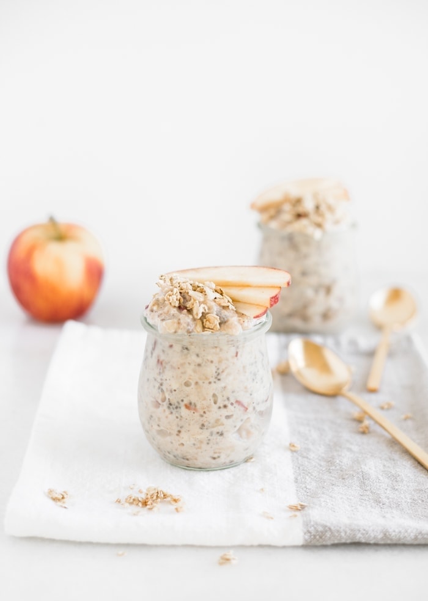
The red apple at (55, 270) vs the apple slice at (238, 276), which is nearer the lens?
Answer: The apple slice is in front.
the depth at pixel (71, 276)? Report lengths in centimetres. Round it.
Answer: Roughly 84 centimetres.
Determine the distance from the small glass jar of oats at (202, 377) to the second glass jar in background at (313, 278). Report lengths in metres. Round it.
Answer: Roughly 0.21 metres in a straight line.
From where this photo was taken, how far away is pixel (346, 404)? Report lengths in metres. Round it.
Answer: Looks like 0.73 metres.
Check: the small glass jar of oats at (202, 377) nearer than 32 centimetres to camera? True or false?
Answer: false
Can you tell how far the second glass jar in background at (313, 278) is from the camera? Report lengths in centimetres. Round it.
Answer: 81 centimetres, roughly.
